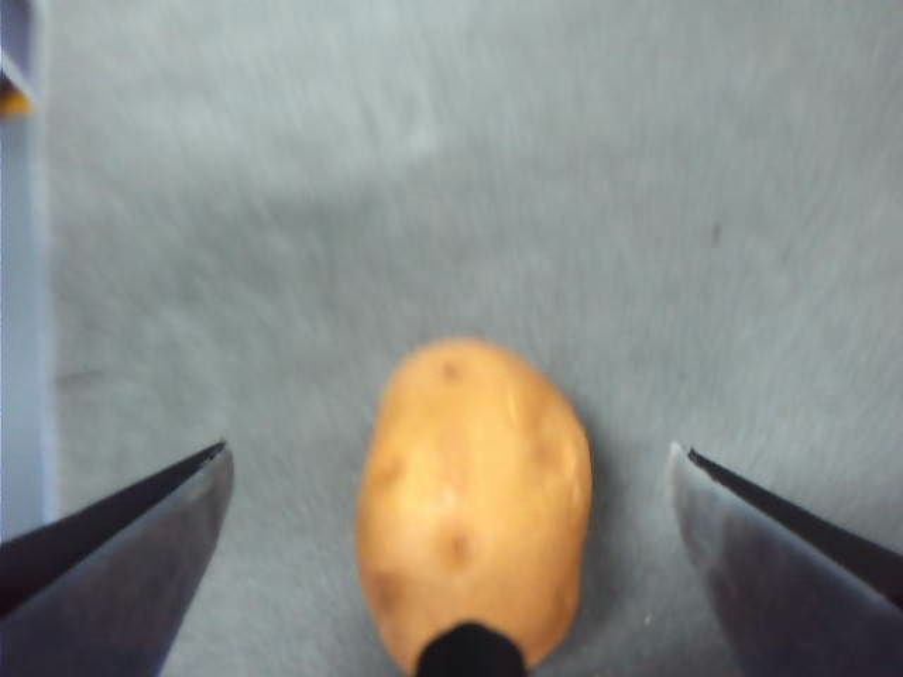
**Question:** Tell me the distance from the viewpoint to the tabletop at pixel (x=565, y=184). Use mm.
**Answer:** around 260 mm

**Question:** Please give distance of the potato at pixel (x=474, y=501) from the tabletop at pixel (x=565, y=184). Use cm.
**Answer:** around 15.4 cm

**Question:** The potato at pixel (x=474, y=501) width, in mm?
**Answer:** around 61 mm

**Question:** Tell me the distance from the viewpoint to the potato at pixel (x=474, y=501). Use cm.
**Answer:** around 15.1 cm

